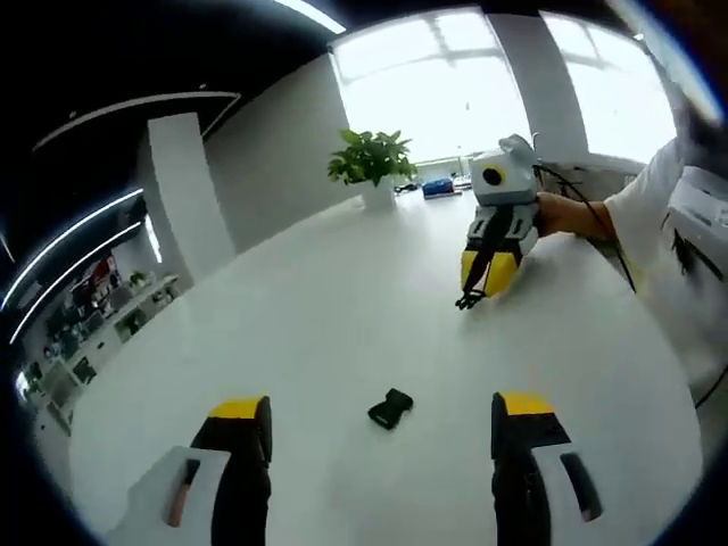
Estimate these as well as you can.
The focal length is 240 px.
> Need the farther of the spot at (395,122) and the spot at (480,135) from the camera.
The spot at (395,122)
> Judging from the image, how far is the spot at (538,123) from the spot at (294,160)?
2.91 meters
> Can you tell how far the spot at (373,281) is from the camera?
0.42 meters
